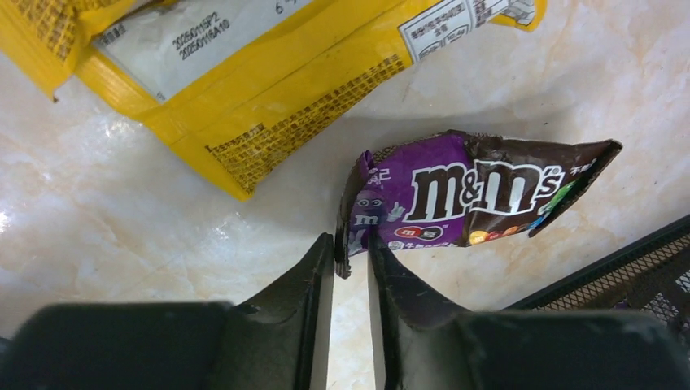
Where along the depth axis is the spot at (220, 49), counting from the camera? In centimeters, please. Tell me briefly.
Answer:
The spot at (220, 49) is at a depth of 9.0 centimeters.
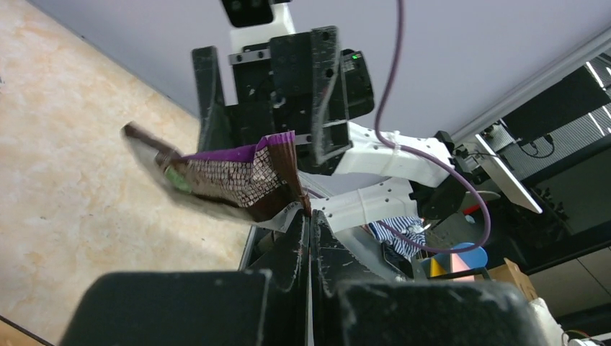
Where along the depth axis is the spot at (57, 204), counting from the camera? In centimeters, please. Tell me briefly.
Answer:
The spot at (57, 204) is at a depth of 44.7 centimeters.
